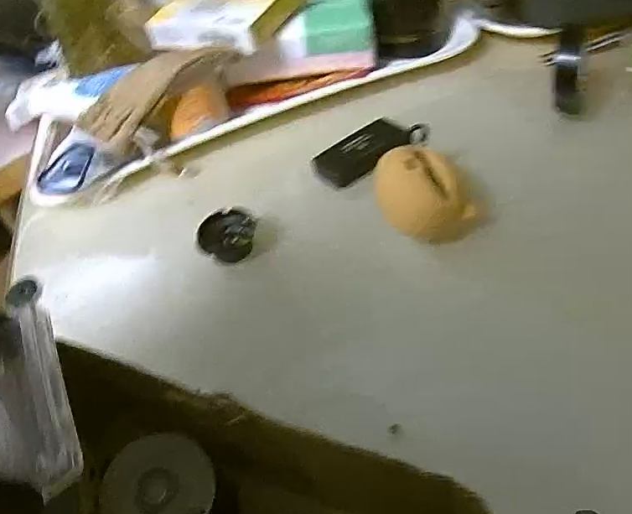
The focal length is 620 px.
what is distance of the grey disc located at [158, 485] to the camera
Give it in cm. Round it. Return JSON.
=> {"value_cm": 26}
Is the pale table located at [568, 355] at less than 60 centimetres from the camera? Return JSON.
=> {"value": true}
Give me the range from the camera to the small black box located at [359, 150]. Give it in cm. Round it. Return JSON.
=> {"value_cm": 45}
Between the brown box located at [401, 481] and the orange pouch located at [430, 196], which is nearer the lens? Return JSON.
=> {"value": "brown box"}
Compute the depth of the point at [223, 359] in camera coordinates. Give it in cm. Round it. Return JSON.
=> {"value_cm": 37}
